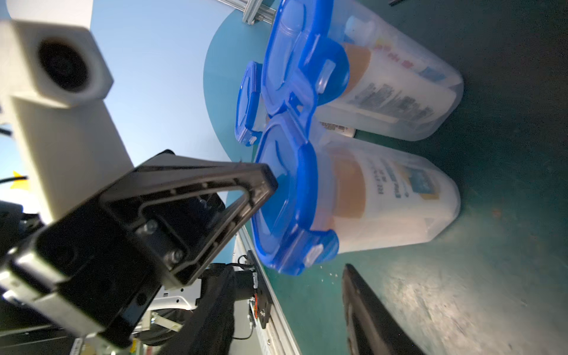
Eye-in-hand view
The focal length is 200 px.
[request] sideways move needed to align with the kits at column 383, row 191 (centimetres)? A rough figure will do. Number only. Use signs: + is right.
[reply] 6
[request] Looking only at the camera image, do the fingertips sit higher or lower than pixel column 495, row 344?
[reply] higher
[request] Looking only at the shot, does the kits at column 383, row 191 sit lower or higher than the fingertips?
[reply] higher
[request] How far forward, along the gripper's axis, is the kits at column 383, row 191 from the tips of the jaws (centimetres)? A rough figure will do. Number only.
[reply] 4
